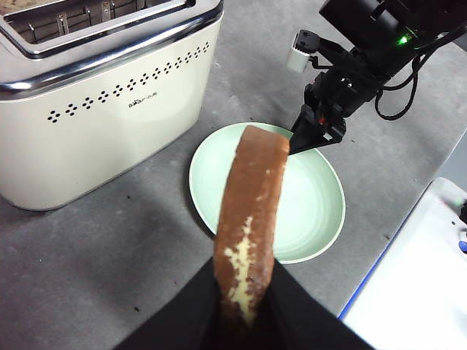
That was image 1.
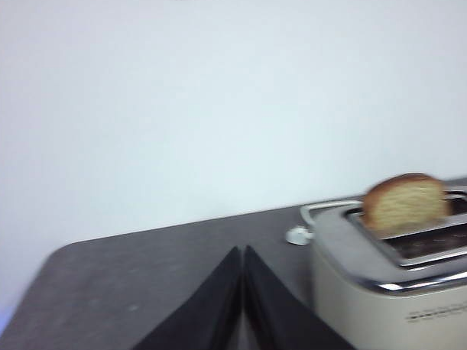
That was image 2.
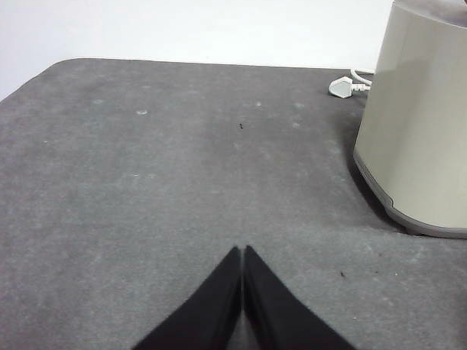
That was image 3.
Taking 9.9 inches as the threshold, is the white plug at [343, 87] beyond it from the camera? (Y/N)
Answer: Y
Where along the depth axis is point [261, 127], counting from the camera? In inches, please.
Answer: 18.8 inches
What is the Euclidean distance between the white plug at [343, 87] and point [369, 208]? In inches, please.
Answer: 12.1 inches
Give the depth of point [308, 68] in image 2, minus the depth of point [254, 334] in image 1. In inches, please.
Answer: 25.5 inches
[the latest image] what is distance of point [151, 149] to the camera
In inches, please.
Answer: 16.3 inches
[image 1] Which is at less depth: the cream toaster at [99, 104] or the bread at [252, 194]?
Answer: the bread
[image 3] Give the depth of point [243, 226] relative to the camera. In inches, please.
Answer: 12.2 inches
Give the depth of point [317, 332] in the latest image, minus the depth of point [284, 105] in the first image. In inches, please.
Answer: -19.3 inches
